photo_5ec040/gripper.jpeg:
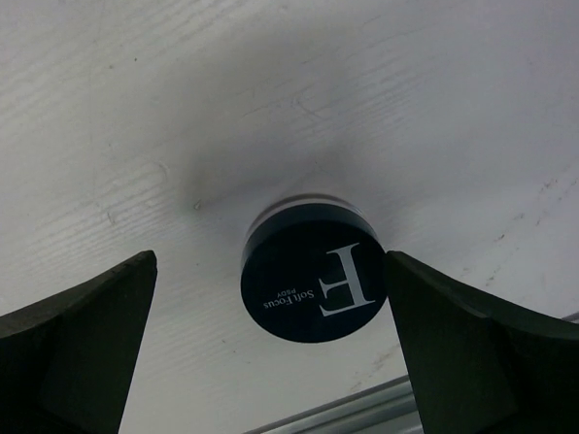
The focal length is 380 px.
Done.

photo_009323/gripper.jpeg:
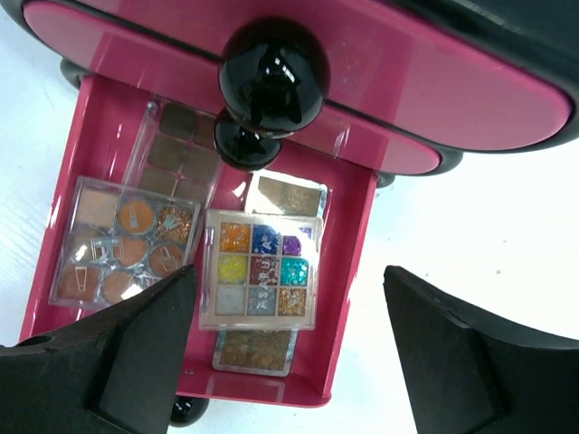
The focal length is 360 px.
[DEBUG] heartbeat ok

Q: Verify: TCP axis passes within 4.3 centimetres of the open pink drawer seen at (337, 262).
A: No
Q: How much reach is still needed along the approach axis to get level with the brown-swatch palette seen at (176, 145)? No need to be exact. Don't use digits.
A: Ten centimetres
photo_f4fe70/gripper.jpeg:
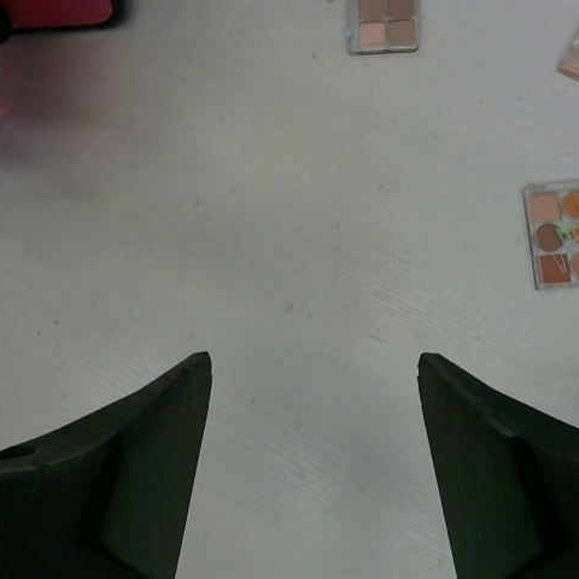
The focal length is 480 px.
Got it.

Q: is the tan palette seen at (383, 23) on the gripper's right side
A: Yes
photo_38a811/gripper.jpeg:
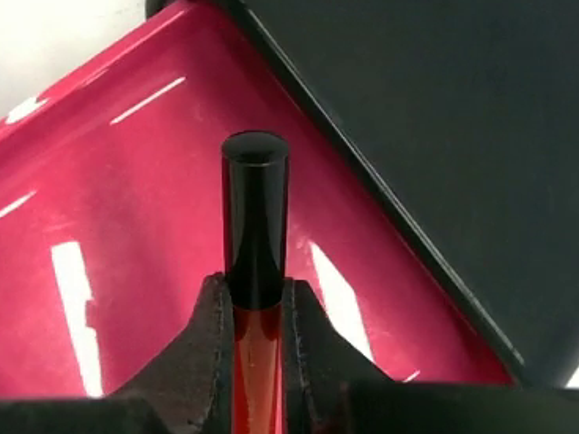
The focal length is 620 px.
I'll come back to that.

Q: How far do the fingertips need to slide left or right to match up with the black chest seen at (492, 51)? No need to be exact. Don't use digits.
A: Right by eight centimetres
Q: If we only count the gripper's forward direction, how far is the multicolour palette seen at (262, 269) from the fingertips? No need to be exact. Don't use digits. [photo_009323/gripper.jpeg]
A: Four centimetres
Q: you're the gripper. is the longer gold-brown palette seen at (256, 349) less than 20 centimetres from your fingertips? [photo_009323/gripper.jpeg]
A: Yes
